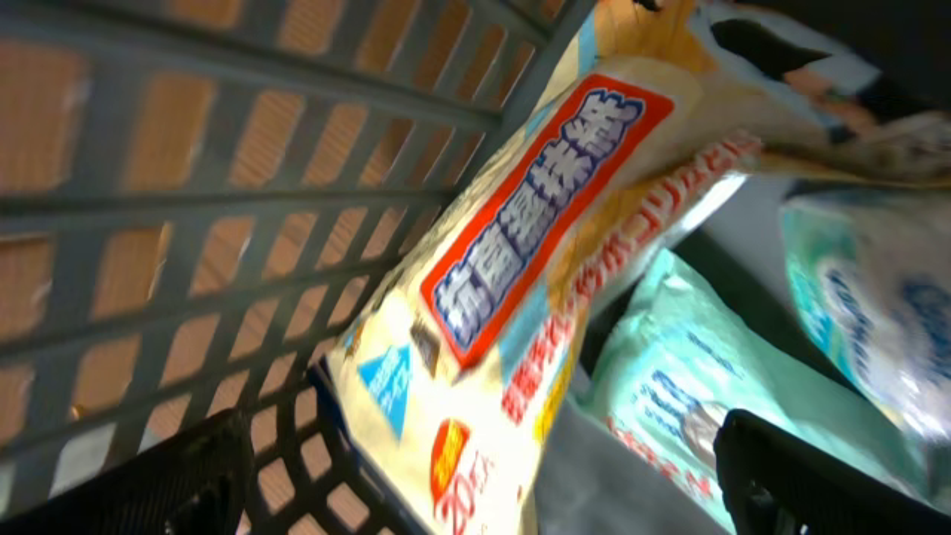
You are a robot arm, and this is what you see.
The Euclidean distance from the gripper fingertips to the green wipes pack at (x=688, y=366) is 10.0cm.
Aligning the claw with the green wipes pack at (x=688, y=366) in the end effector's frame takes 7.2cm to the right and 3.0cm down.
